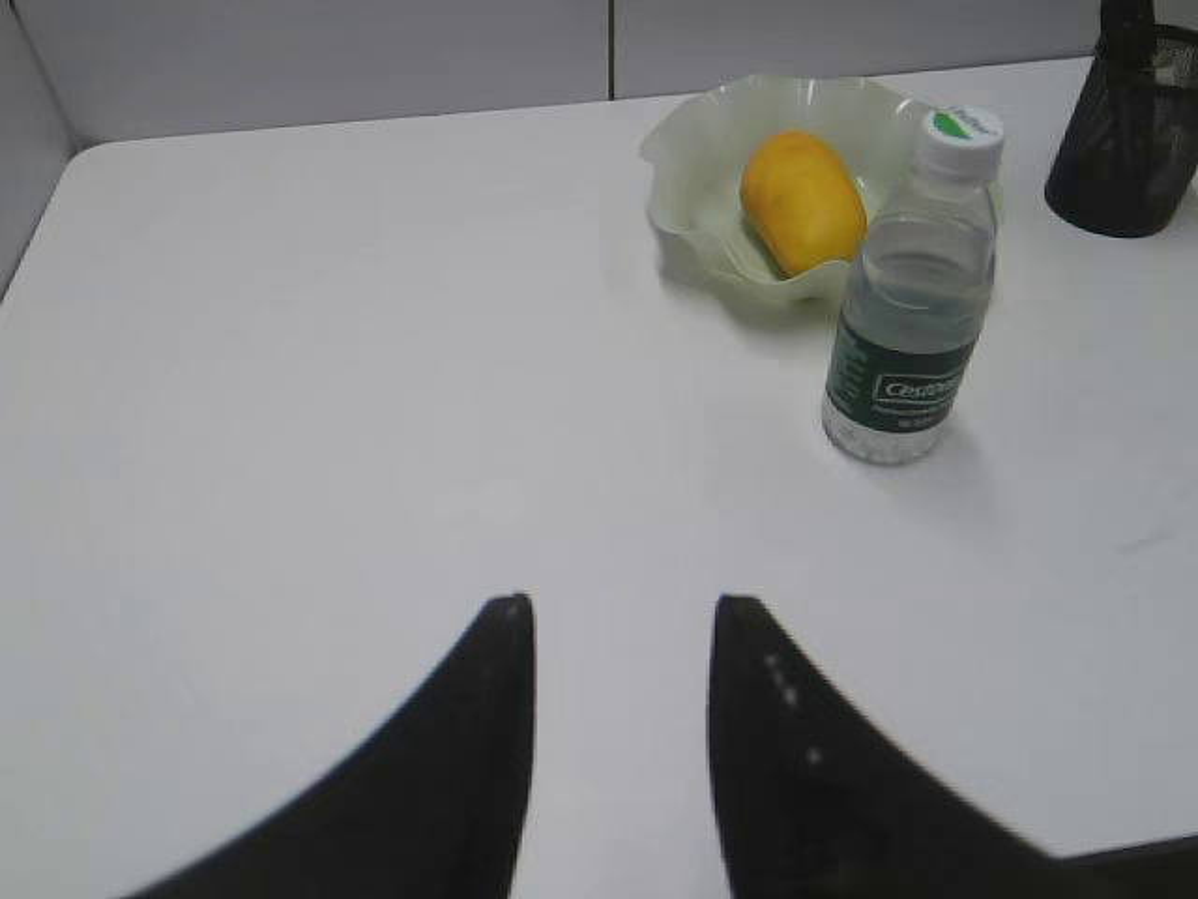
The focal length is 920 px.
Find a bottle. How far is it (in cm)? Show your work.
Pixel: (921, 276)
Opposite edges: (853, 267), (987, 301)
Apparent size = √((987 − 853)² + (301 − 267)²) = 138 px
Real size ≈ 5.7 cm
Depth = focal length × real size / apparent size = 920 × 5.7 / 138 = 38.0 cm
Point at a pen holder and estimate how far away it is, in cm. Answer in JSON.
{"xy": [1125, 163], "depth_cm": 55.1}
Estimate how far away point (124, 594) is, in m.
0.415
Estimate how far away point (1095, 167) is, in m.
0.565
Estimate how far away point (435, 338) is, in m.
0.527
